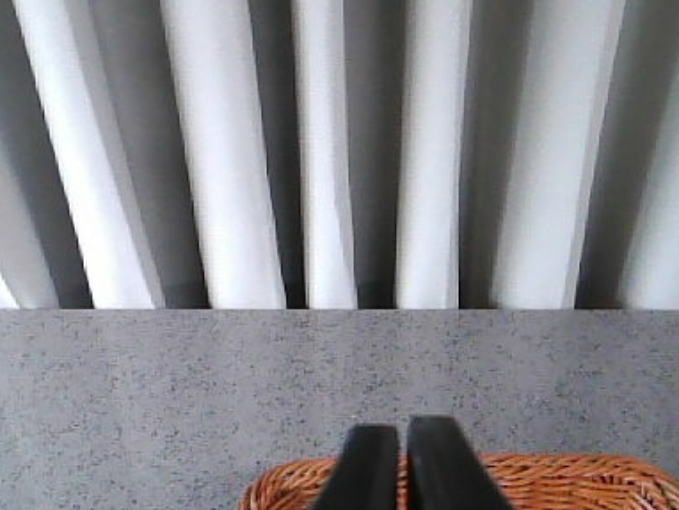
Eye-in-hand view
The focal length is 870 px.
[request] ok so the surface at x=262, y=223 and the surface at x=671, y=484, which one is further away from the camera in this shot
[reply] surface at x=262, y=223
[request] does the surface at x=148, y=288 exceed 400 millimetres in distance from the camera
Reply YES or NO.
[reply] YES
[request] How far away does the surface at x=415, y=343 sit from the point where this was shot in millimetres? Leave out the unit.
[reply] 653
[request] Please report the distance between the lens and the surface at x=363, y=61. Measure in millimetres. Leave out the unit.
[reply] 582
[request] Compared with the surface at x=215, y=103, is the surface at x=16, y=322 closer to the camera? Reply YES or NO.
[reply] NO
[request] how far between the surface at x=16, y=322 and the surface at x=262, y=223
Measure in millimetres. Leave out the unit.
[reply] 203
